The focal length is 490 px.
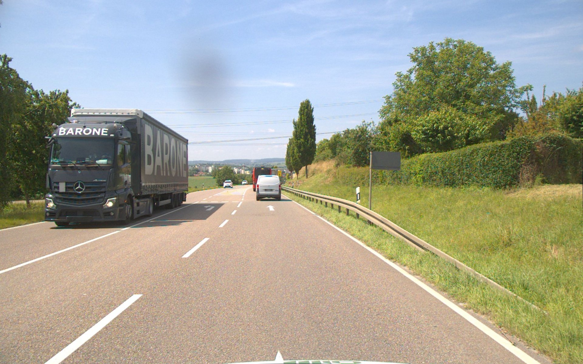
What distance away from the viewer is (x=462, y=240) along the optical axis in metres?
10.7

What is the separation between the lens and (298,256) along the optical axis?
9.85m

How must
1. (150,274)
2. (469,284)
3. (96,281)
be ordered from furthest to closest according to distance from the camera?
1. (150,274)
2. (96,281)
3. (469,284)

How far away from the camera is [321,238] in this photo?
13017 millimetres

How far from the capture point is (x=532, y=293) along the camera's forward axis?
599 cm

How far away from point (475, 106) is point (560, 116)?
21.1 metres

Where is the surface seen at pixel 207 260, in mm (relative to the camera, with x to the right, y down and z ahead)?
(-1695, 1477, 9367)

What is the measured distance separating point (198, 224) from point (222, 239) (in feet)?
15.8

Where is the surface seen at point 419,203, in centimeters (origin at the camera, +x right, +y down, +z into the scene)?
(451, 86, 1789)

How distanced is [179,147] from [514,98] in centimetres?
2969

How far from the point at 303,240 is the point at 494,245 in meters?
4.76

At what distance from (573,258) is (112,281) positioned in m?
7.05

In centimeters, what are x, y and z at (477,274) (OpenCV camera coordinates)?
(250, 126, 678)

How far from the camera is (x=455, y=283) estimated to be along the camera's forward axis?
22.8ft

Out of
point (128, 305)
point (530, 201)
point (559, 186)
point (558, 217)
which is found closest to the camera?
point (128, 305)

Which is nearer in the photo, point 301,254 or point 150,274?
point 150,274

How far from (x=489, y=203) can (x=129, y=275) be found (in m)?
9.81

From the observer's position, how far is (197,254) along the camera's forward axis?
33.4 feet

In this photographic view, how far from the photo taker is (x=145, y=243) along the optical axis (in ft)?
38.9

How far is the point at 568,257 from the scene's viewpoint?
7.70 m

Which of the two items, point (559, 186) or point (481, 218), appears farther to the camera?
point (559, 186)

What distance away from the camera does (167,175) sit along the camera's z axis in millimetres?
24341

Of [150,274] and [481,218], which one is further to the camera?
[481,218]
